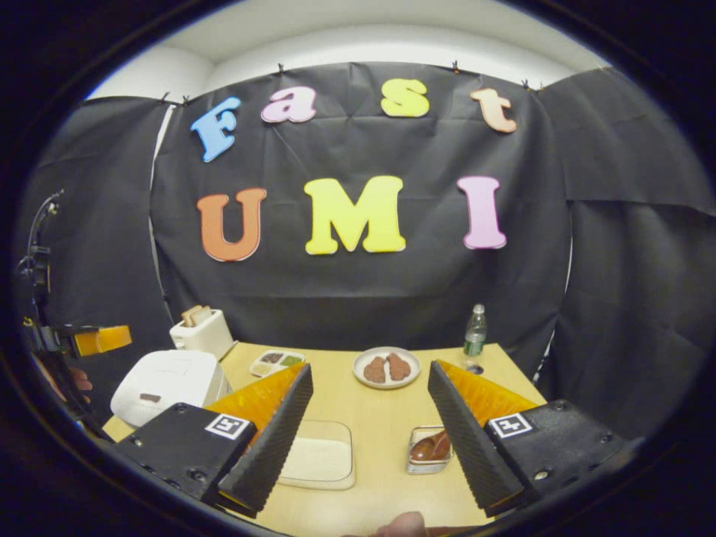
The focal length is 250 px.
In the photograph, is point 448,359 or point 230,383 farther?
point 448,359

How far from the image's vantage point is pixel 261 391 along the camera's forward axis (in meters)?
0.102

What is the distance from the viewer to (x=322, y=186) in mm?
812

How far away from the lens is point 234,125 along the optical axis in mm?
711

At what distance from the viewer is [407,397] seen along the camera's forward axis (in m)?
0.512

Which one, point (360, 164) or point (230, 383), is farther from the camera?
point (360, 164)

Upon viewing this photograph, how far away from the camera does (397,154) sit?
786 mm

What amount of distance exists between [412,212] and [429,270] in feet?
0.784

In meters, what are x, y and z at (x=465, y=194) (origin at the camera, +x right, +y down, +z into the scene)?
(0.388, -0.311, 0.772)

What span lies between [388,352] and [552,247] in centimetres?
81.3

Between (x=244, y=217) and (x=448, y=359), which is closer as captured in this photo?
(x=448, y=359)

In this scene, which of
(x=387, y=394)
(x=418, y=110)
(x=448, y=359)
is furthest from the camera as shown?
(x=418, y=110)

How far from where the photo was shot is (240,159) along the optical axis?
758 millimetres

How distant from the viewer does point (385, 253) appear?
816 millimetres

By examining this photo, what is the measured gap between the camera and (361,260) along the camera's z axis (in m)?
0.823

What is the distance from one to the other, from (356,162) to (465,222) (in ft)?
1.522

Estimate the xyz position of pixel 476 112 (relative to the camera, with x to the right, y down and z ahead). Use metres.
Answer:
(0.502, -0.779, 0.722)

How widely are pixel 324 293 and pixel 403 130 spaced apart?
0.765 metres

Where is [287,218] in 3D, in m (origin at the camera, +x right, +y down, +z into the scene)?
(-0.254, -0.203, 0.818)

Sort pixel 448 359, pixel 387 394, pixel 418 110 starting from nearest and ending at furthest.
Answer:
pixel 387 394 < pixel 448 359 < pixel 418 110

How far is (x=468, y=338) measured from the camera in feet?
1.906

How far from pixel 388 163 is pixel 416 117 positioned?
0.284 meters

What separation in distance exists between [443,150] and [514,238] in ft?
1.533
